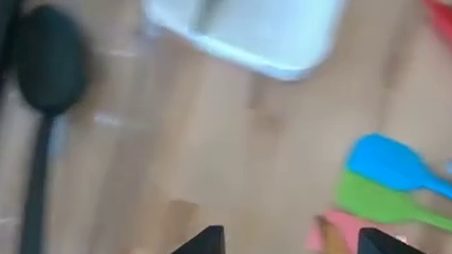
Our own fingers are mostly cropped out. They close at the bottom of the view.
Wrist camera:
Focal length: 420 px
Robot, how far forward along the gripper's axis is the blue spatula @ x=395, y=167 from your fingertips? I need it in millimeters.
245 millimeters forward.
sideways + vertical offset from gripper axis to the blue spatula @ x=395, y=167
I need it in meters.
It's 0.110 meters right and 0.066 meters down in the gripper's frame.
